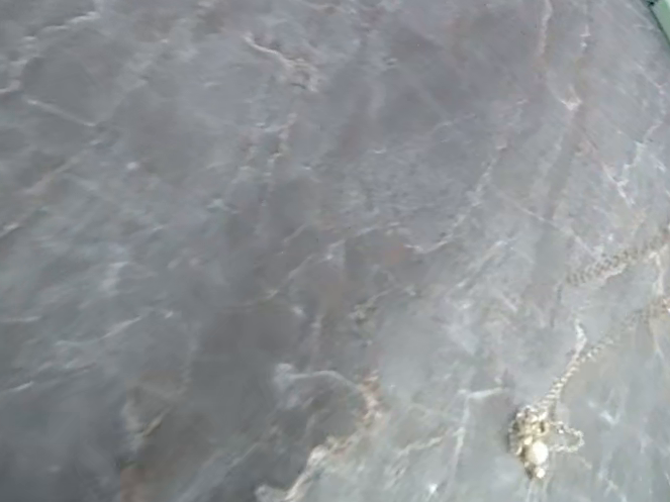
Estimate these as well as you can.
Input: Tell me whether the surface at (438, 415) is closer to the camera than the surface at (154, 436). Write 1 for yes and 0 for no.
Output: 0
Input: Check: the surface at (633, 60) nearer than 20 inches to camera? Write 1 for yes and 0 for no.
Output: 1
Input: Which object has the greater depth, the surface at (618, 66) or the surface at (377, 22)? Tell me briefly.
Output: The surface at (618, 66), it's more distant.
